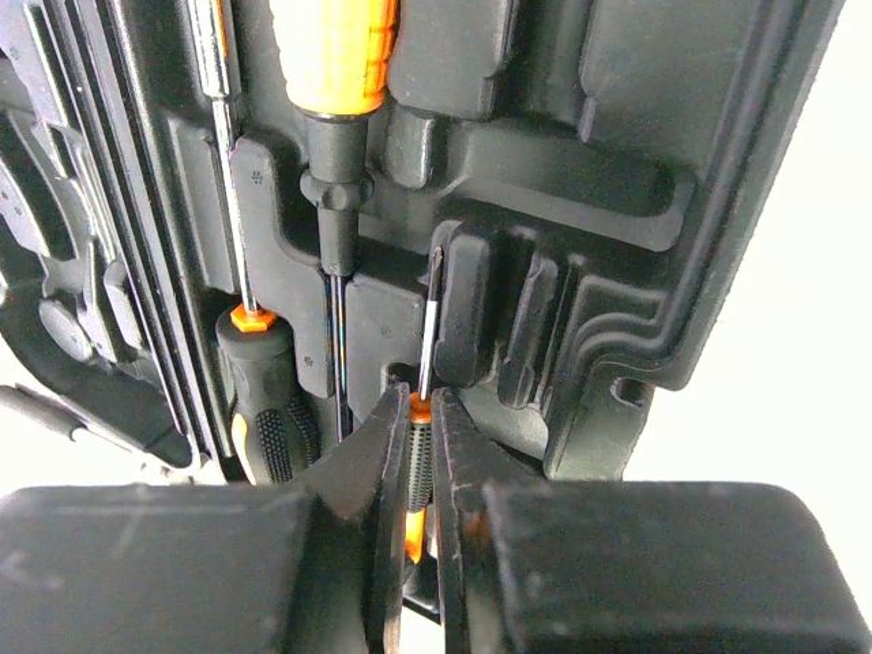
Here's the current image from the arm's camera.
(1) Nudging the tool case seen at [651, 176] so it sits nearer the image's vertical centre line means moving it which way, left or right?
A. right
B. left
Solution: B.
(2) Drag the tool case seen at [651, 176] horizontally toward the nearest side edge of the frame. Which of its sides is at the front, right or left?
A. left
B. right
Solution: B.
